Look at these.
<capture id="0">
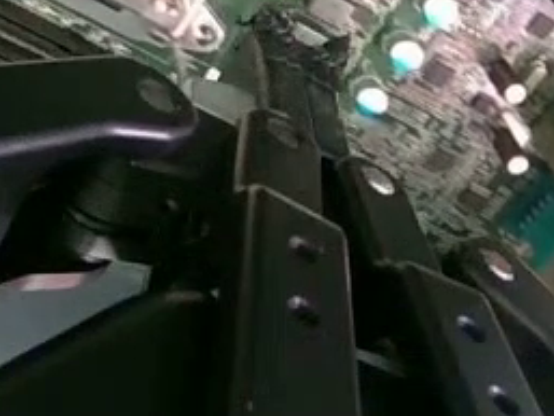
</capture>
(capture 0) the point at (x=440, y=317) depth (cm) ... 9.4
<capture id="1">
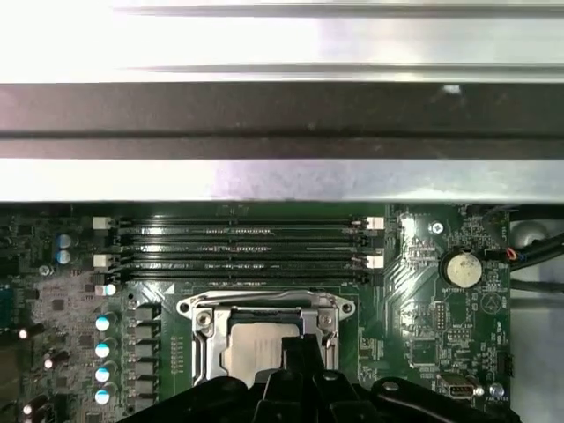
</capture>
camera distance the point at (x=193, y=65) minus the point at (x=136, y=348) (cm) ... 3.1
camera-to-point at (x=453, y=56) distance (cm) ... 22.5
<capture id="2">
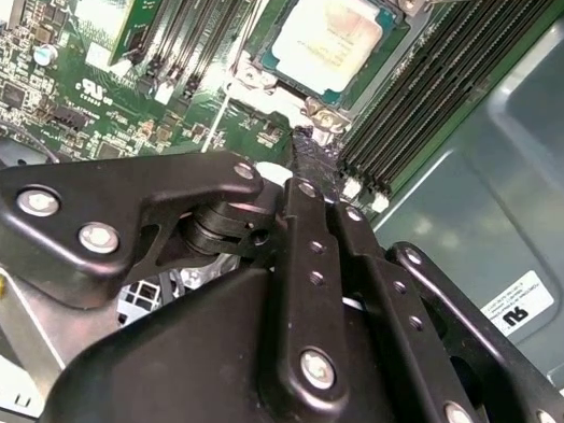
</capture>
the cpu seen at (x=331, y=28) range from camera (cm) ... 19.9
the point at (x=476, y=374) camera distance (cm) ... 10.1
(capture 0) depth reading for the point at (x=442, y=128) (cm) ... 23.3
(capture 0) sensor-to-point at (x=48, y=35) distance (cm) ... 20.9
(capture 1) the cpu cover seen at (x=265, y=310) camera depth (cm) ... 19.9
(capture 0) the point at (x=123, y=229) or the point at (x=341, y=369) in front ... point at (x=341, y=369)
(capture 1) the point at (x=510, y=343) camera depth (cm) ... 20.2
